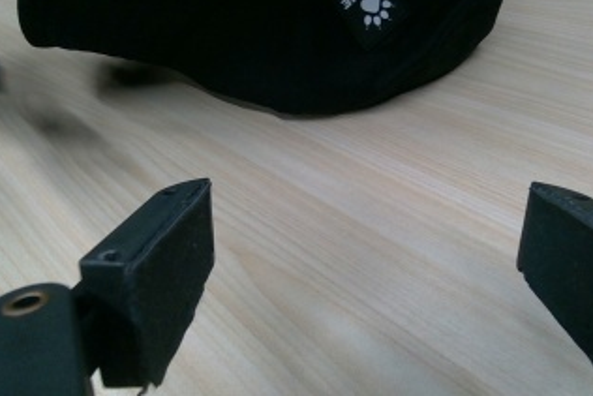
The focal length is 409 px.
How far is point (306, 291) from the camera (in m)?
0.14
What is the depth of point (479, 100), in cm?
21.0
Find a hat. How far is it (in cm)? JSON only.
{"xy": [239, 10], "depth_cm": 19.1}
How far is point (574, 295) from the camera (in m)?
0.08
